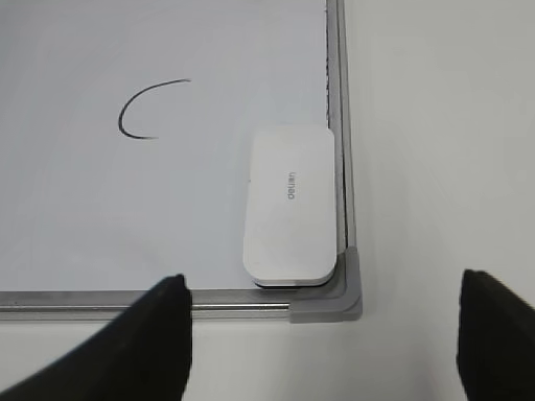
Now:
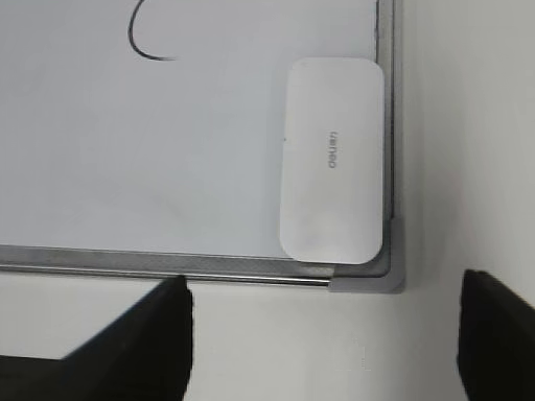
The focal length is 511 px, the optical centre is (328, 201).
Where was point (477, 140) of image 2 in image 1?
[418, 190]
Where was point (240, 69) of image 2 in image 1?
[213, 143]
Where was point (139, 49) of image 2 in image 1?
[127, 132]
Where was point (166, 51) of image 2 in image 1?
[150, 132]
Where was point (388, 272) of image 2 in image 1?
[344, 292]
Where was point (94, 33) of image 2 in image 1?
[88, 122]
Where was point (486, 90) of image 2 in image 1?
[422, 154]
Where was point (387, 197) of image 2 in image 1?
[341, 233]
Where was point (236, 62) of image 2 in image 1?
[210, 138]
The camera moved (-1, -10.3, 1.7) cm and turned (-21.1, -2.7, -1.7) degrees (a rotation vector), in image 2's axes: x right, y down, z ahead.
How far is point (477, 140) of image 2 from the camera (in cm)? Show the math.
Match in image 1: (418, 190)
Lens distortion: small
Without the rotation = (418, 190) rotated by (21.1, 2.7, 1.7) degrees = (455, -7)
Disparity in y = -7 - 140 = -147 px
Pixels from centre = -7 - 201 = -208 px
Depth = (focal length * move down - pixels from centre * move ahead) / disparity = (511 * (-10.3) - (-208) * 1.7) / (-147) = (-5263.3 - (-353.6)) / (-147) = -4909.7 / (-147) = 33.4 cm
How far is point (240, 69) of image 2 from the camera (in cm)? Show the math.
Match in image 1: (213, 143)
Lens distortion: small
Without the rotation = (213, 143) rotated by (21.1, 2.7, 1.7) degrees = (231, -68)
Disparity in y = -68 - 69 = -137 px
Pixels from centre = -68 - 201 = -269 px
Depth = (focal length * move down - pixels from centre * move ahead) / disparity = (511 * (-10.3) - (-269) * 1.7) / (-137) = (-5263.3 - (-457.3)) / (-137) = -4806 / (-137) = 35.1 cm
